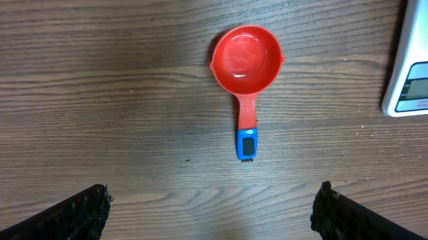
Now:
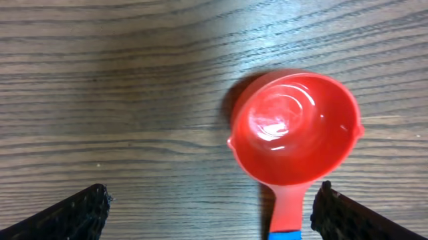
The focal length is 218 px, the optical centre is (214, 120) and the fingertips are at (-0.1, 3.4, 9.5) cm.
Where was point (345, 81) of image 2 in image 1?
[282, 34]
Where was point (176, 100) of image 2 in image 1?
[179, 46]
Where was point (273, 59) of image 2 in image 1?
[238, 20]
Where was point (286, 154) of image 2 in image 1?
[247, 79]
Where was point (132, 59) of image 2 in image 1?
[153, 20]
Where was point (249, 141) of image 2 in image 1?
[224, 70]
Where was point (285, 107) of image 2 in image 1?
[246, 50]
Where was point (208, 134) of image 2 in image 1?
[199, 69]
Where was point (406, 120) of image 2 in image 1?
[321, 59]
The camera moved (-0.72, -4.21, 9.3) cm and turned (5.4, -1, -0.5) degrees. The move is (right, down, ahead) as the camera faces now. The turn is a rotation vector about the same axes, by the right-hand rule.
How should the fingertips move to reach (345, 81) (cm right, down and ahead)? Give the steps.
Match in image 1: (282, 34)
Lens distortion: small
With the camera's turn undone = (282, 34) rotated by (-5.4, 1, 0.5) degrees = (285, 57)
Parallax in x = 285 - 345 = -60 px
Pixels from centre = 285 - 214 = 71 px
Depth = (focal length × move right - pixels from centre × move ahead) / parallax = (218 × (-0.72) - 71 × 9.3) / (-60) = (-156.96 - 660.3) / (-60) = -817.26 / (-60) = 13.6 cm
Right of the camera = (x - centre x) × depth / focal length = (345 - 214) × 13.6 / 218 = 8.2 cm
Down from the camera = (y - centre y) × depth / focal length = (81 - 120) × 13.6 / 218 = -2.4 cm
Offset = (right, down, depth) - fingertips = (8.2, -2.4, 13.6) - (-0.1, 3.4, 9.5) = (8.3, -5.8, 4.1) cm
Is that point where the fingertips would close? no
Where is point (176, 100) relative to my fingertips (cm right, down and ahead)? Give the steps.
Match in image 1: (179, 46)
Lens distortion: small
With the camera's turn undone = (179, 46) rotated by (-5.4, 1, 0.5) degrees = (184, 68)
Parallax in y = 68 - 100 = -32 px
Pixels from centre = 68 - 120 = -52 px
Depth = (focal length × move down - pixels from centre × move ahead) / parallax = (218 × (-4.21) - (-52) × 9.3) / (-32) = (-917.78 - (-483.6)) / (-32) = -434.18 / (-32) = 13.6 cm
Right of the camera = (x - centre x) × depth / focal length = (176 - 214) × 13.6 / 218 = -2.4 cm
Down from the camera = (y - centre y) × depth / focal length = (100 - 120) × 13.6 / 218 = -1.2 cm
Offset = (right, down, depth) - fingertips = (-2.4, -1.2, 13.6) - (-0.1, 3.4, 9.5) = (-2.3, -4.6, 4.1) cm
Is that point where the fingertips would close? no
